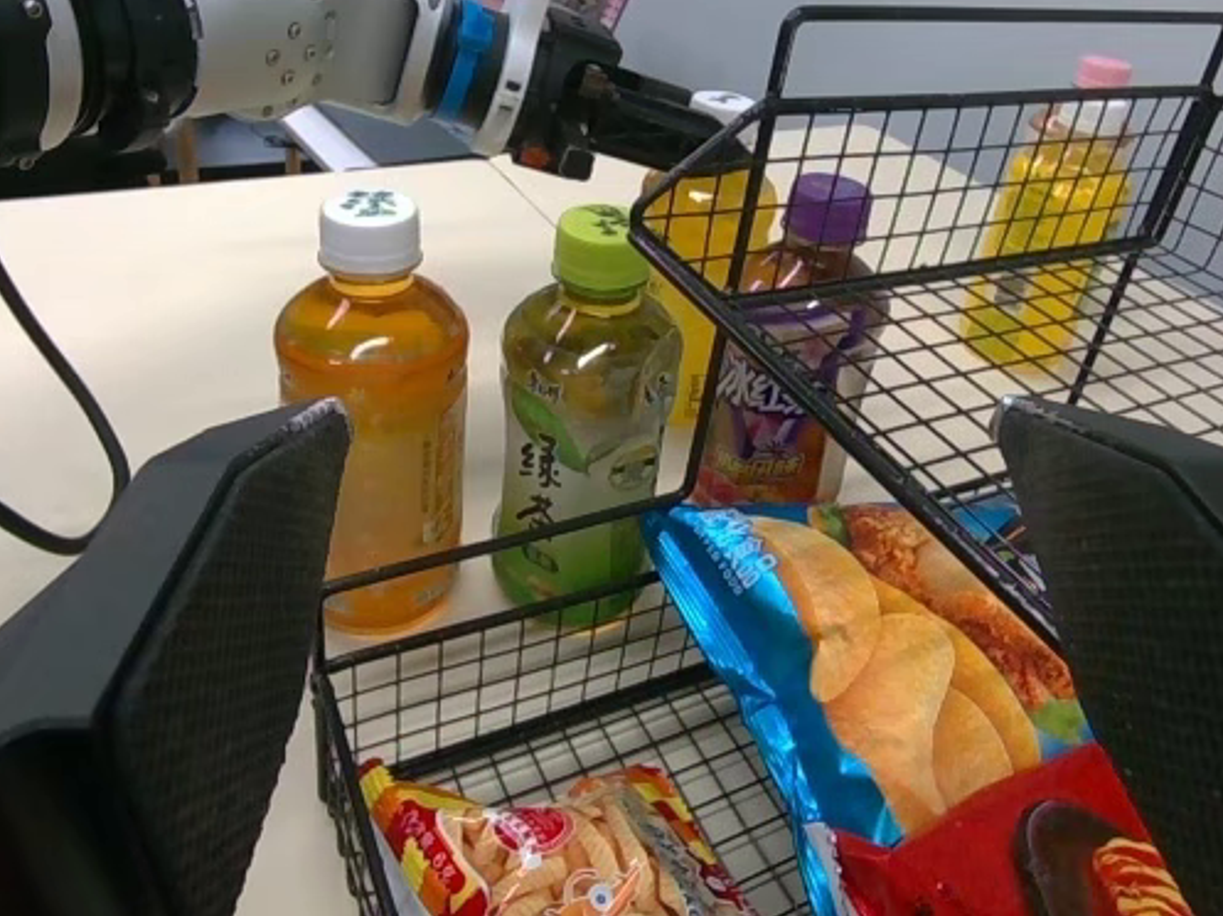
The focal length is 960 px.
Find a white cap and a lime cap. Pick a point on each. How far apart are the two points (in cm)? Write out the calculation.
White cap: pixel (367, 225), depth ≈ 27.1 cm
Lime cap: pixel (596, 262), depth ≈ 28.7 cm
Gap across the image ≈ 6.5 cm
Depth gap = 28.7 - 27.1 = 1.6 cm
Total distance = √(gap across the image² + depth gap²) = √(6.5² + 1.6²) = 6.7 cm
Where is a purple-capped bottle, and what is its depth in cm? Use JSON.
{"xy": [766, 451], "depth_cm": 36.2}
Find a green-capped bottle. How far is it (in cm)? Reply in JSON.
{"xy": [591, 348], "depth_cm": 29.7}
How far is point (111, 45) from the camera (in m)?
0.282
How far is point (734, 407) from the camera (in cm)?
36.2
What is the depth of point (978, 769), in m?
0.229
